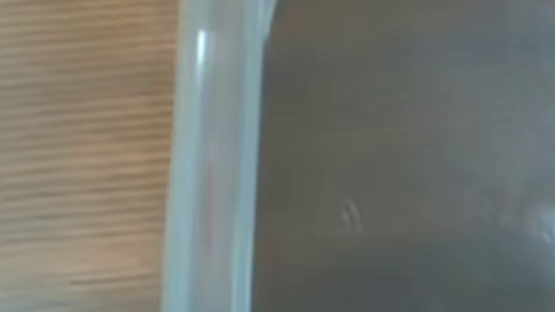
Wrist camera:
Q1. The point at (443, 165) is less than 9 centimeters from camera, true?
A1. No.

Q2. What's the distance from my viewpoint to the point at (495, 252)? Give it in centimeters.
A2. 16.2

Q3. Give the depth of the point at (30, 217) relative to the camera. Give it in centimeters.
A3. 15.1

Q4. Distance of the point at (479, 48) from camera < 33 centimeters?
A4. Yes.

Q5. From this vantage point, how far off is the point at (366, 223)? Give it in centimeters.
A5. 15.8

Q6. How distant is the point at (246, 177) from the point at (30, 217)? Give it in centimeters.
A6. 5.1

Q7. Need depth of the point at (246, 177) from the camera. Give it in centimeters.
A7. 15.1

